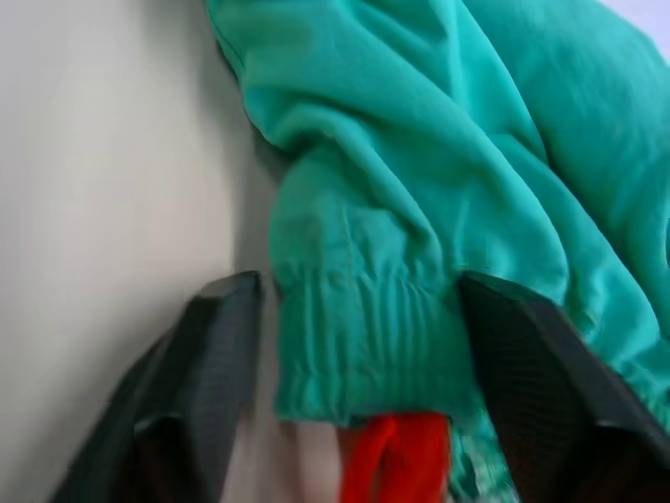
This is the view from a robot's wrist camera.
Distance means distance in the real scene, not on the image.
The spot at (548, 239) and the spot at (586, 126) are 0.05 meters apart.
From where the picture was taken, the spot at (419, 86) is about 0.11 meters away.
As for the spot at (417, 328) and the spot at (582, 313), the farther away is the spot at (582, 313).
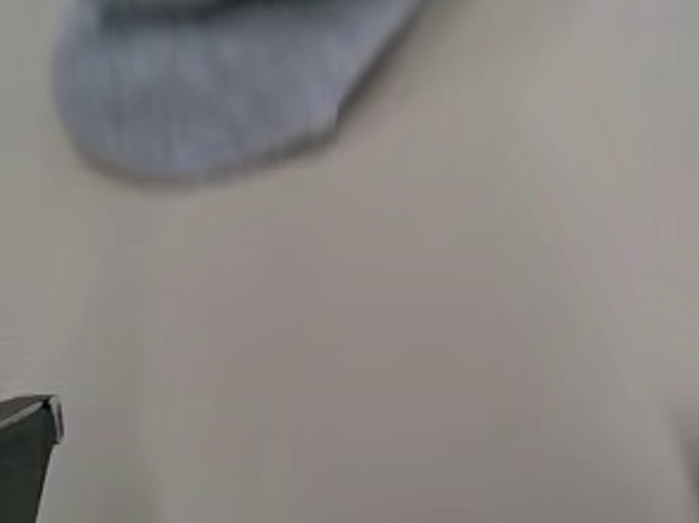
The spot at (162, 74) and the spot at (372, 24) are 0.04 meters apart.
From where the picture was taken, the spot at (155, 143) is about 0.17 meters away.
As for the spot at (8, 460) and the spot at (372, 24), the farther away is the spot at (372, 24).
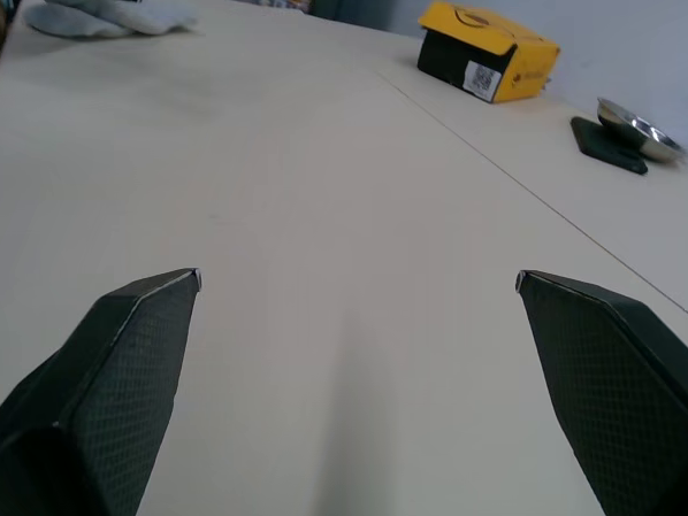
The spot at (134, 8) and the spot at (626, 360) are 0.51 meters apart.
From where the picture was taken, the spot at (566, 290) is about 0.08 meters away.
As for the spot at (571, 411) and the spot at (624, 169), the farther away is the spot at (624, 169).
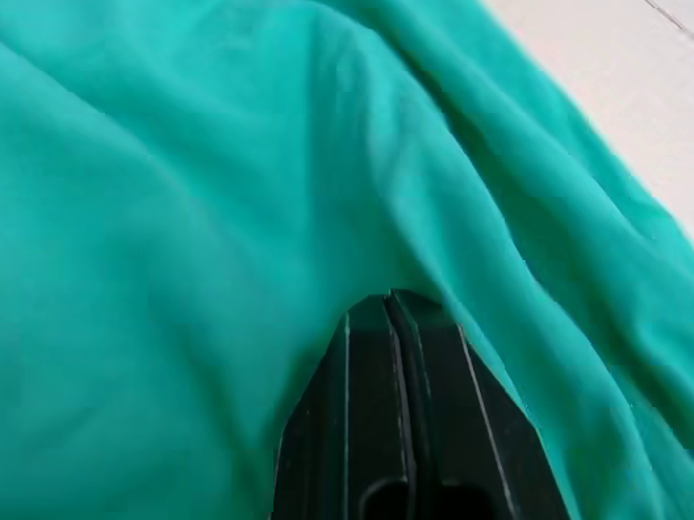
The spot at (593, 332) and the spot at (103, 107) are 0.11 meters apart.
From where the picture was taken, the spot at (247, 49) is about 0.12 meters away.
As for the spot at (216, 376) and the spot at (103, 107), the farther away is the spot at (103, 107).
